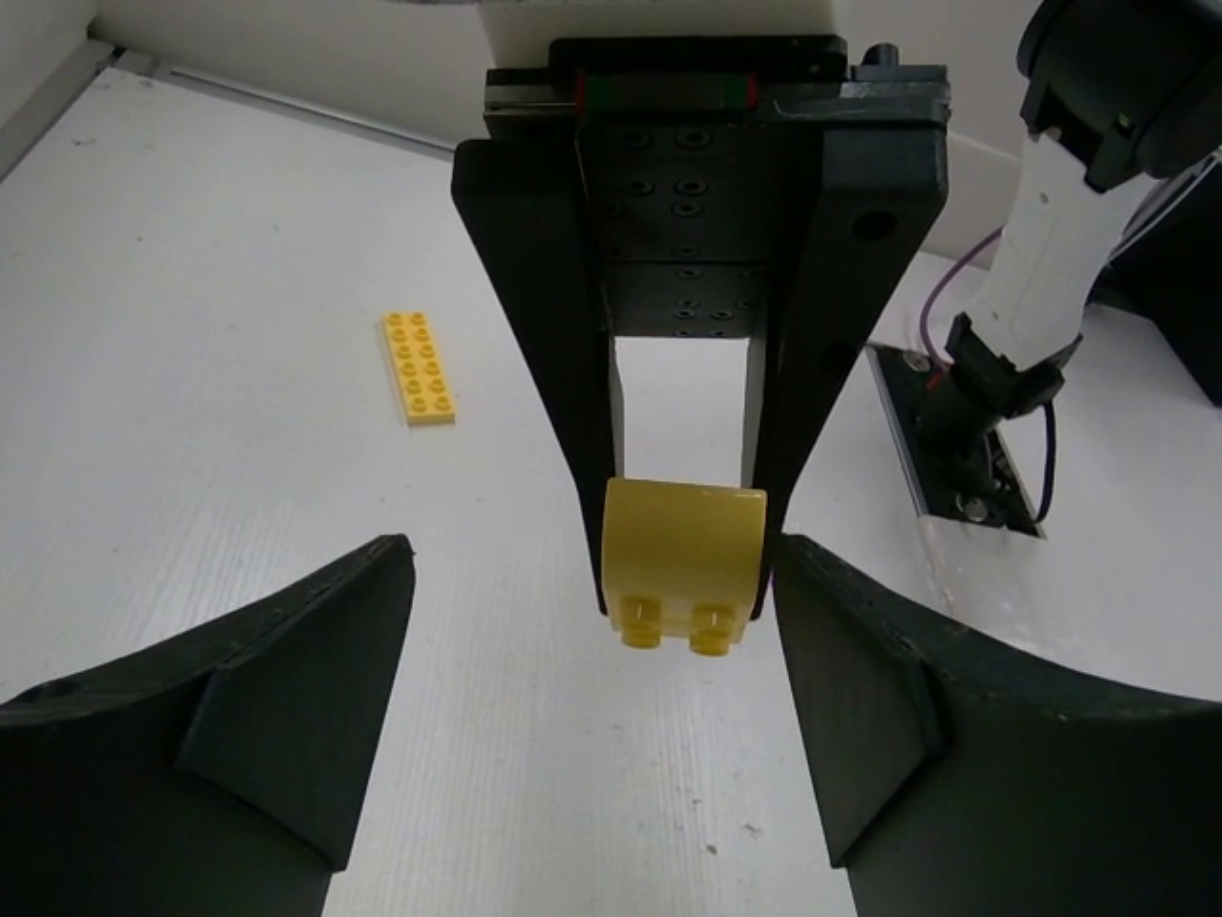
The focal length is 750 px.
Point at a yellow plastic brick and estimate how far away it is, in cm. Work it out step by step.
Position in the image: (680, 543)
Edges: (601, 560), (759, 575)
Apparent size = sqrt((759 - 601)^2 + (575 - 560)^2) = 159 px
Real size ≈ 3.2 cm
Distance = focal length * real size / apparent size = 750 * 3.2 / 159 = 15.1 cm
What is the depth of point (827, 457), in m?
0.608
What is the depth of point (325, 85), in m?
0.697
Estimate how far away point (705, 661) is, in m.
0.458
